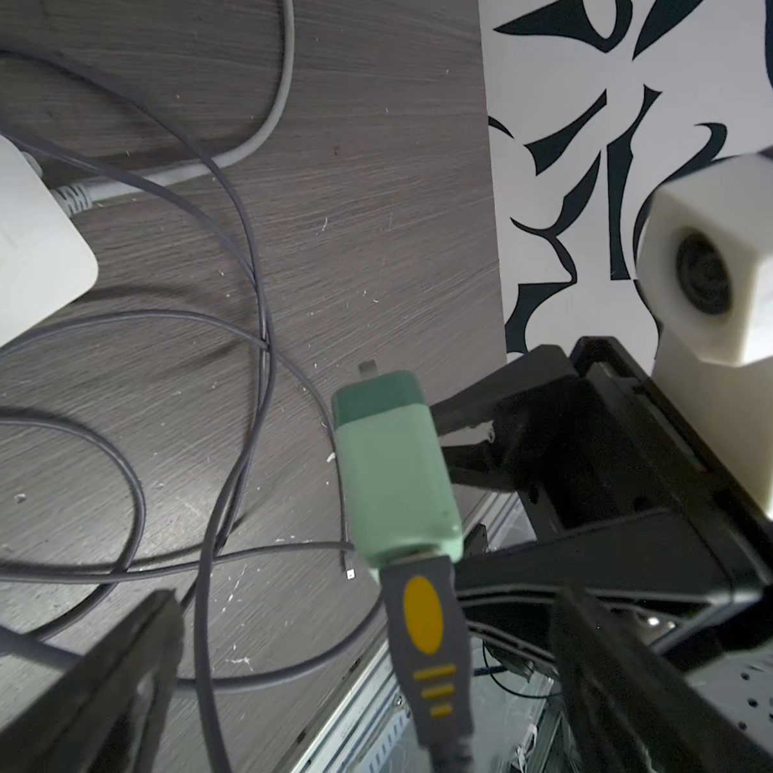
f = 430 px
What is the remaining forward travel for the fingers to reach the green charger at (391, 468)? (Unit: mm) Estimated 19 mm.
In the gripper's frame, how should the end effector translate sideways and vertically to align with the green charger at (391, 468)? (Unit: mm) Move the gripper 7 mm right and 23 mm up.
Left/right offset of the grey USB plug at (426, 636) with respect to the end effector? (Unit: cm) Looks like 1.4 cm right.
